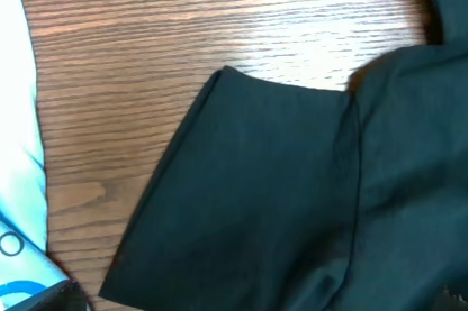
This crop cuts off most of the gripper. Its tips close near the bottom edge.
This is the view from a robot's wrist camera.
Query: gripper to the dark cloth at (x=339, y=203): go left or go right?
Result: Right
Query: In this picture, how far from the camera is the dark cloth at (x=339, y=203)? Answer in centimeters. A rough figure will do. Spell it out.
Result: Twenty-two centimetres
